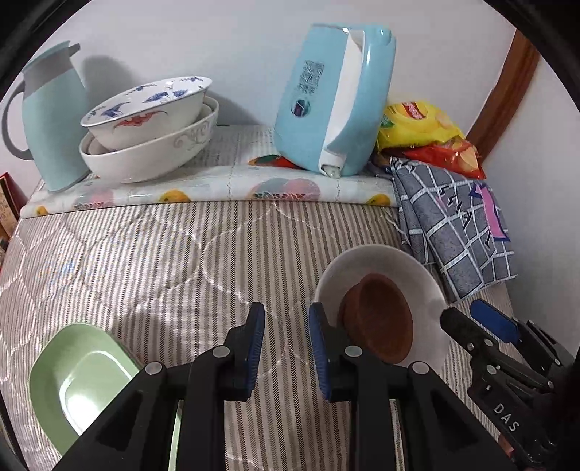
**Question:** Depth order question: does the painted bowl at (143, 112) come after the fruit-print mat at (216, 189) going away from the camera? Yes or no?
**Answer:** no

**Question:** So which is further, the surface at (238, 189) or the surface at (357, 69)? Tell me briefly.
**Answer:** The surface at (238, 189), it's more distant.

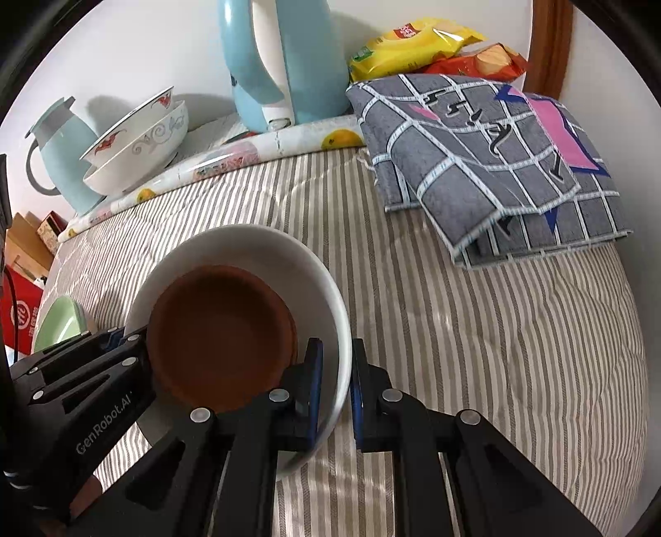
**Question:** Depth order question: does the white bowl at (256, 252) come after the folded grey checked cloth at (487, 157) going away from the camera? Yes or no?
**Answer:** no

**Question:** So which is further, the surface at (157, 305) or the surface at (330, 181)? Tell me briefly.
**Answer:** The surface at (330, 181), it's more distant.

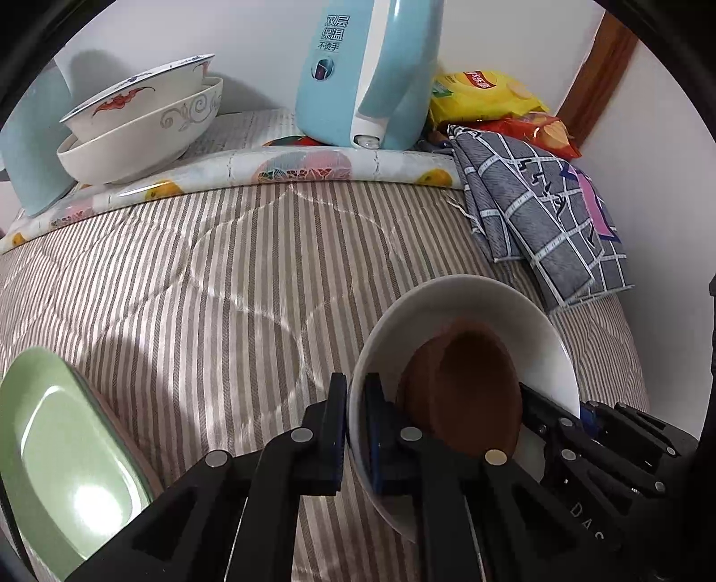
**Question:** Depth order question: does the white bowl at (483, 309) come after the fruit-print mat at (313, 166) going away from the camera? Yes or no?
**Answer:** no

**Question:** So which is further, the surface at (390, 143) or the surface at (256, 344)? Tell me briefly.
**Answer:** The surface at (390, 143), it's more distant.

